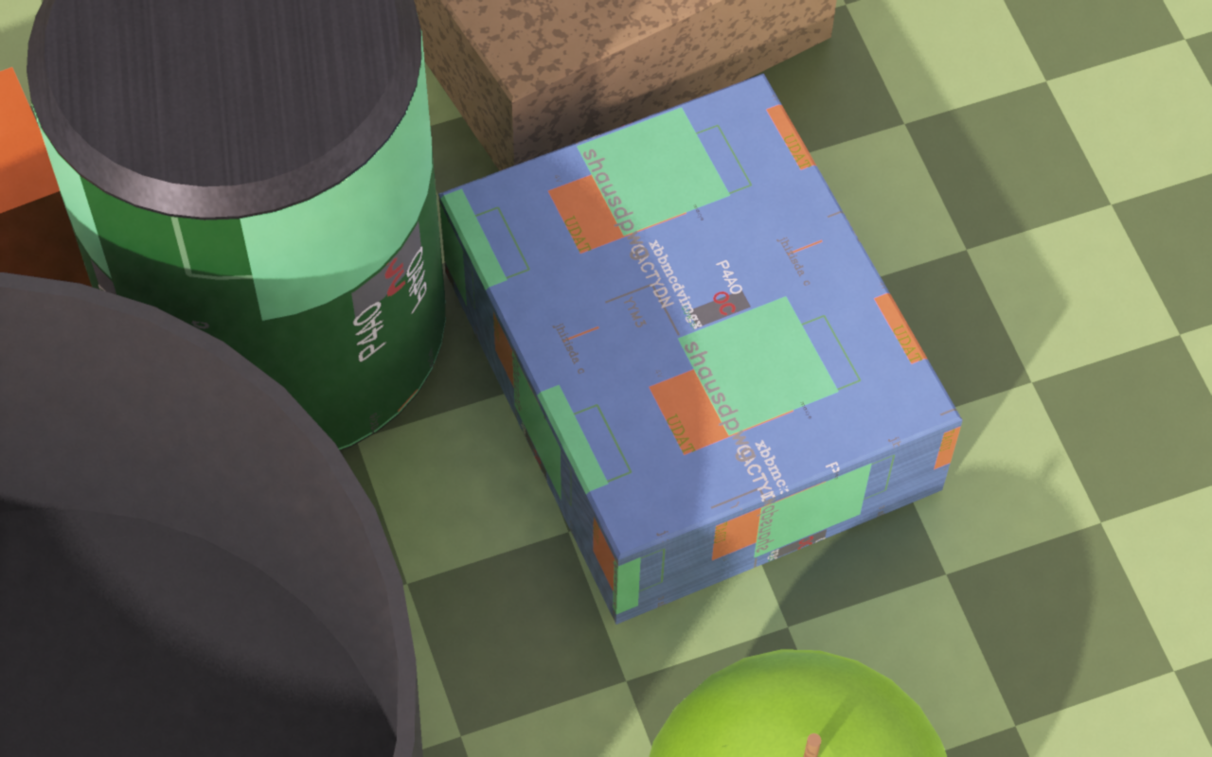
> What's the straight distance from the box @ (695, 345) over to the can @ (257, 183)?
0.112 metres
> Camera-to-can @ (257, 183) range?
0.470 metres
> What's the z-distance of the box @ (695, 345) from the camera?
0.541 metres
